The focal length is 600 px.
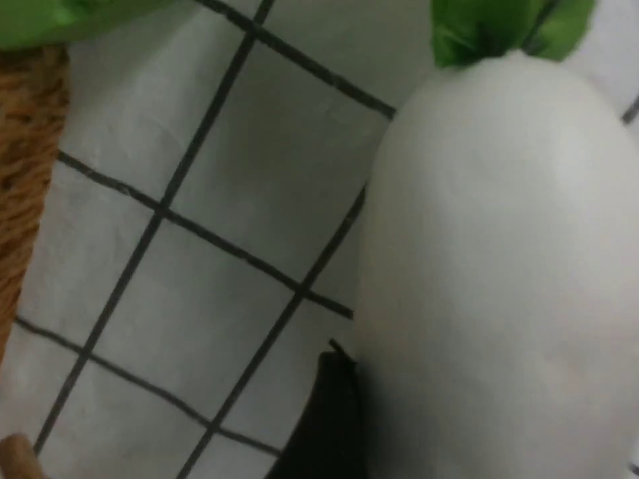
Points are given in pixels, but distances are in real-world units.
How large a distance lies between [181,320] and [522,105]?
10.4 centimetres

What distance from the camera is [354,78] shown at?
0.447 ft

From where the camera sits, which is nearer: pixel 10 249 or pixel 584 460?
pixel 584 460

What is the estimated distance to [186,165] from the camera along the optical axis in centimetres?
14.4

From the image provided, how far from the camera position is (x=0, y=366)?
0.166 meters

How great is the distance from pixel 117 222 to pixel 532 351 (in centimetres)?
10.5

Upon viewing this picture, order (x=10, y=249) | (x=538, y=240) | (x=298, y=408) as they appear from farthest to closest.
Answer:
(x=298, y=408)
(x=10, y=249)
(x=538, y=240)

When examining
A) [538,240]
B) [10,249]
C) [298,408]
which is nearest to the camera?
[538,240]

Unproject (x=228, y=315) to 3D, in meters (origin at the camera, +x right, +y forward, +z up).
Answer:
(-0.024, 0.158, -0.020)

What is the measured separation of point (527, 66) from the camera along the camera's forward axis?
97mm

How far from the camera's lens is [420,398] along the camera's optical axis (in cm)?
9.4

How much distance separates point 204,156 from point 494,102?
2.91 inches

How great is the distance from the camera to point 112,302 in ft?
0.519

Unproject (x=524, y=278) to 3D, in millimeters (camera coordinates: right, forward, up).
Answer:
(30, 88, -6)

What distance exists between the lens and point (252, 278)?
15.4 centimetres

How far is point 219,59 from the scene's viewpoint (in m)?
0.136

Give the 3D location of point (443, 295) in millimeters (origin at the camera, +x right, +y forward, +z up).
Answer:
(19, 91, -9)

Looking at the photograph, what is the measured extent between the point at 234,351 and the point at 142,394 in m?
0.031

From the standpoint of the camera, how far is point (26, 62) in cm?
11.7

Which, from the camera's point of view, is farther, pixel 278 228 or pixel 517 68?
pixel 278 228

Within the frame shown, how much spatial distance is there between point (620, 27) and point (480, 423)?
3.61 inches

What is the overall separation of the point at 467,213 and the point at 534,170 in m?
0.011

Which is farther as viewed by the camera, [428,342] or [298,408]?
[298,408]
